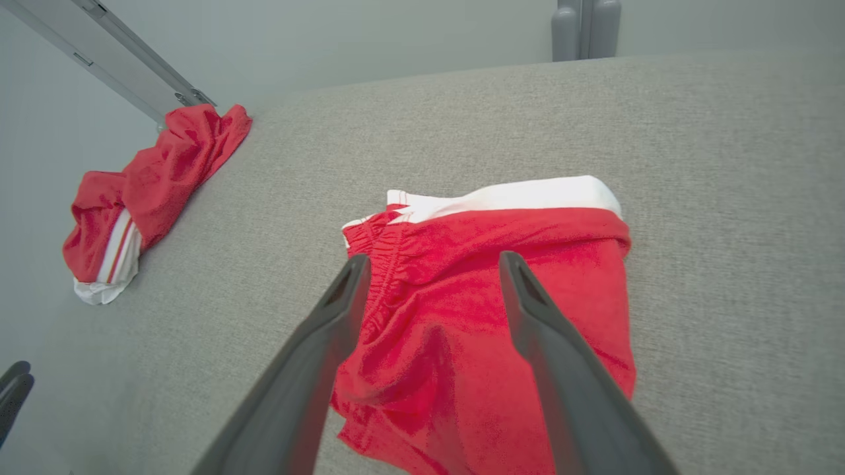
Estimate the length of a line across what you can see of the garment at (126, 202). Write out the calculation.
Physical size ≈ 24.8 cm
Edges: (72, 272), (205, 104)
Size in the image = √((205 - 72)² + (272 - 104)²) = 214 px
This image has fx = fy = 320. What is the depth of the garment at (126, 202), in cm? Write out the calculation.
Distance = focal length × physical size / size in the image = 320 × 24.8 / 214 = 37.1 cm
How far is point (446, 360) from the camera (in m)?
0.181
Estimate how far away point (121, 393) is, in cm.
29.1
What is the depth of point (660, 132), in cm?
22.2
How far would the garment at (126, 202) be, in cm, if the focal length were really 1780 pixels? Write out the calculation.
Distance = focal length × physical size / size in the image = 1780 × 24.8 / 214 = 206.3 cm
